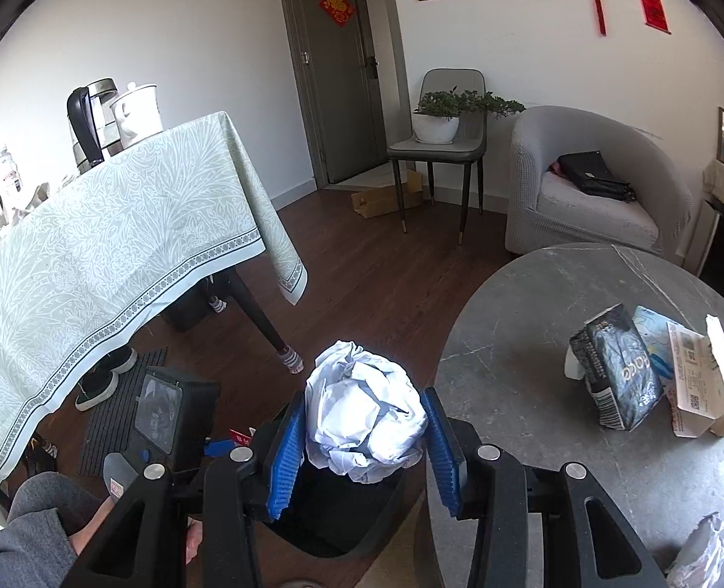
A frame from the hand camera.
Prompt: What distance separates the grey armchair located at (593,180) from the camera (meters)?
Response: The distance between the lens and the grey armchair located at (593,180) is 0.840 m.

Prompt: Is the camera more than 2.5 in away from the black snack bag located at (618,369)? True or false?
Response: true

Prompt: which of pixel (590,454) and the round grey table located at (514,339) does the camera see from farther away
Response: Comparing how far pixel (590,454) and the round grey table located at (514,339) are from the camera, the farther is the round grey table located at (514,339).

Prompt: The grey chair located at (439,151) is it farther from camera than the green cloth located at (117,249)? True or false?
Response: true

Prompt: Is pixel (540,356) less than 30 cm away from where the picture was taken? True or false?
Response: true

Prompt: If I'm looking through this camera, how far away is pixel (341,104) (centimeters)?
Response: Along the camera's viewing axis, pixel (341,104) is 212.9 cm out.

